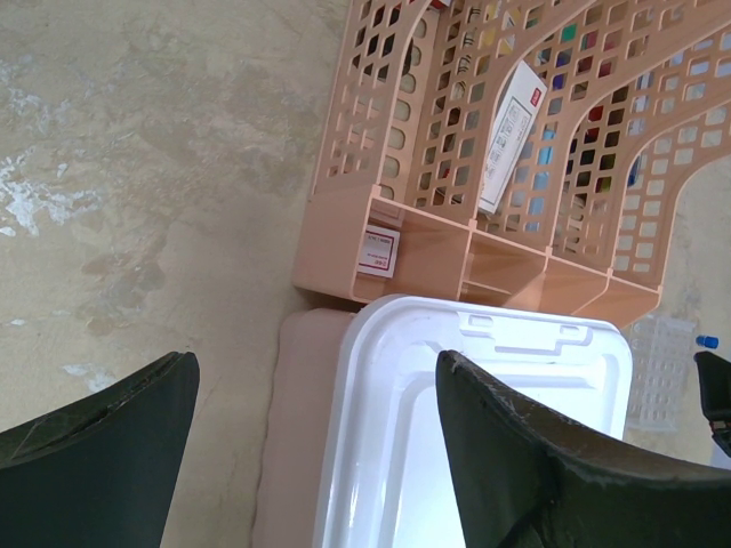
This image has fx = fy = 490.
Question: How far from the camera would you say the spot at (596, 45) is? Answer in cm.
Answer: ~37.7 centimetres

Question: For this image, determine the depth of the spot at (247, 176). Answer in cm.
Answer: ~33.9 centimetres

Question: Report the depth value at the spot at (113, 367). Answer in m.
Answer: ~0.301 metres

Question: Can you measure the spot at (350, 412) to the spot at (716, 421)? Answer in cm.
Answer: ~42.3 centimetres

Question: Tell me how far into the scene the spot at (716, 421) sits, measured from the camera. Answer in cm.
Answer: ~47.0 centimetres

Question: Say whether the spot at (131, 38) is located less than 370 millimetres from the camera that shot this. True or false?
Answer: true

